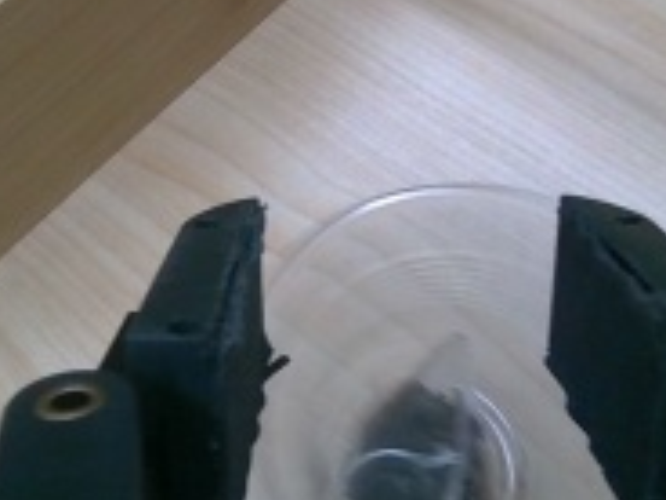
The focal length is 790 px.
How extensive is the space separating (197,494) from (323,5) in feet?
0.711

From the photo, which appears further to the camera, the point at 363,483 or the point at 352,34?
the point at 352,34

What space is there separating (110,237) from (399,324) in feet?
0.298

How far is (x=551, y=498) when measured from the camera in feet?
0.651

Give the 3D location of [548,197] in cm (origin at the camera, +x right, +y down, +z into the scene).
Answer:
(6.3, -1.6, 22.9)

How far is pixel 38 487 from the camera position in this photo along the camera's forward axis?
6.0 centimetres

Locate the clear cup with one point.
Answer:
(465, 403)

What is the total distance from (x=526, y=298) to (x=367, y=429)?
0.185 ft

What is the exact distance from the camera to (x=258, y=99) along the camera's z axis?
0.252 meters

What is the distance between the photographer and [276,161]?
0.242 metres

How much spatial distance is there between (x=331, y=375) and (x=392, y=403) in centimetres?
1.8

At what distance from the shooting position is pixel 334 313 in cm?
22.2

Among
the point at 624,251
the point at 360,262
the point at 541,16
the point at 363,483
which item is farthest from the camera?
the point at 541,16

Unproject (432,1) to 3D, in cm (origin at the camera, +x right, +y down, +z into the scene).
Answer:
(3.4, -8.4, 26.0)

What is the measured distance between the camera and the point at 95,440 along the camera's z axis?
0.065 meters

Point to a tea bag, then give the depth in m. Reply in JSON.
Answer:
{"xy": [418, 465], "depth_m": 0.204}

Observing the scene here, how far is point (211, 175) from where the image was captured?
0.243 metres

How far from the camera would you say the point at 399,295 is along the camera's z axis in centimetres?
22.2

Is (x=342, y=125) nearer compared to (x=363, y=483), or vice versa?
(x=363, y=483)
